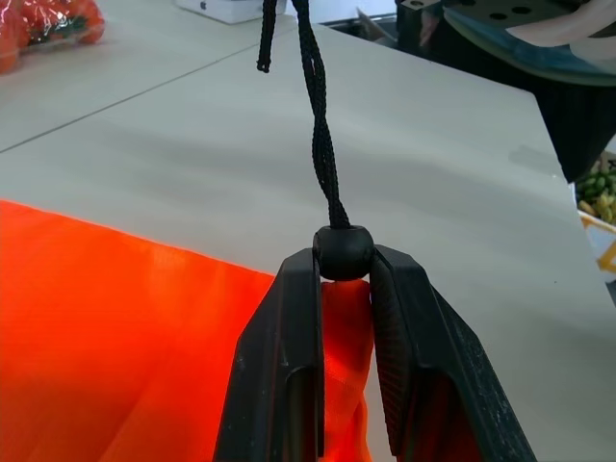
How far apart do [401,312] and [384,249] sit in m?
0.029

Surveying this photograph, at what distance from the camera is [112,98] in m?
0.303

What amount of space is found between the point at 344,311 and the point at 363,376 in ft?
0.055

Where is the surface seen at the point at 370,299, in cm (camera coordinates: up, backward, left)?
(-1.7, -9.4, -1.6)

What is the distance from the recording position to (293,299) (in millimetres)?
72

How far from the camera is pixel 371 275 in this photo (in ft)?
0.304

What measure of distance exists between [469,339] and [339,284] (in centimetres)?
3.6

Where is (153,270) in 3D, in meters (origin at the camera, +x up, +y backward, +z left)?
(-0.015, -0.144, 0.058)

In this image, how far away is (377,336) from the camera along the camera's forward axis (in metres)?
0.083

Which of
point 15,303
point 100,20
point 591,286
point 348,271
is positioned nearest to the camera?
point 348,271

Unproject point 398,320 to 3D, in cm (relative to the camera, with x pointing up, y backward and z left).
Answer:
(-1.6, -6.7, -1.6)

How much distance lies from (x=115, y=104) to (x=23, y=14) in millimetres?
114

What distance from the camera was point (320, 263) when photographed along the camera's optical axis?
9.3 cm

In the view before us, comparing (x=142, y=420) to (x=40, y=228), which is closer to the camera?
(x=142, y=420)

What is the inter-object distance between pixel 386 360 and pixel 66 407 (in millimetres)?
96

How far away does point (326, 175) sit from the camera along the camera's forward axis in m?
0.100

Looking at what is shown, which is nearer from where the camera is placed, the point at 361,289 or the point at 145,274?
the point at 361,289

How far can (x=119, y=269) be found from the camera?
5.61 inches

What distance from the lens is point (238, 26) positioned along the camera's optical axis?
21.23 inches

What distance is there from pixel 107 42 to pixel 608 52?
42.6 cm

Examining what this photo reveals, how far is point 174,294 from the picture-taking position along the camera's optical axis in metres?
0.139

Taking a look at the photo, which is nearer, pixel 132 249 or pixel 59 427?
pixel 59 427

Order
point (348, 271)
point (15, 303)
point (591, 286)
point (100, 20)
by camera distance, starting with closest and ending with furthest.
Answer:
point (348, 271)
point (15, 303)
point (591, 286)
point (100, 20)
